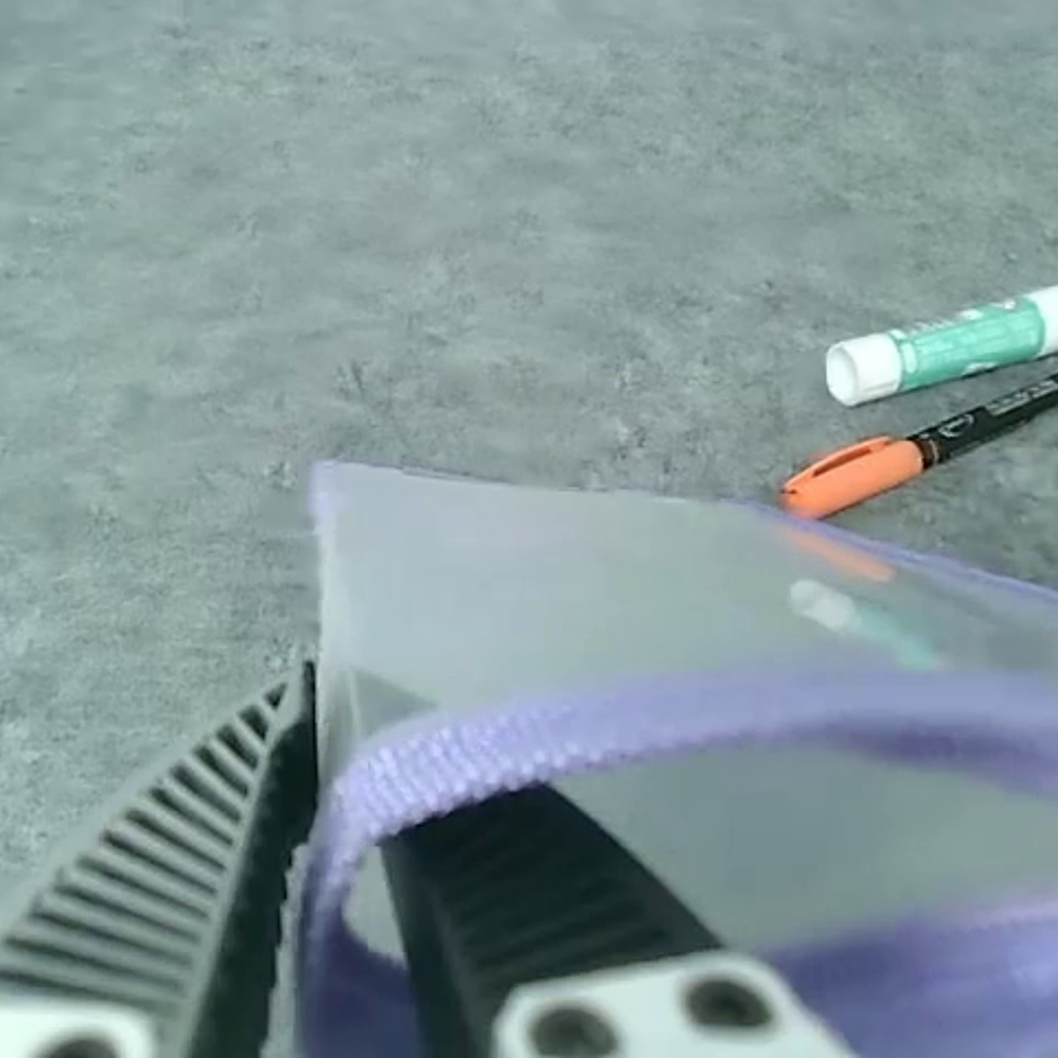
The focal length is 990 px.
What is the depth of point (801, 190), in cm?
35.0
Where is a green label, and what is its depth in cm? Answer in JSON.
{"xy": [1003, 331], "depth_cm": 30.4}
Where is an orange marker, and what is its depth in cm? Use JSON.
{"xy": [876, 463], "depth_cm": 29.3}
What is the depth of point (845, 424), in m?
0.31
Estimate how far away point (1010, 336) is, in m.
0.30
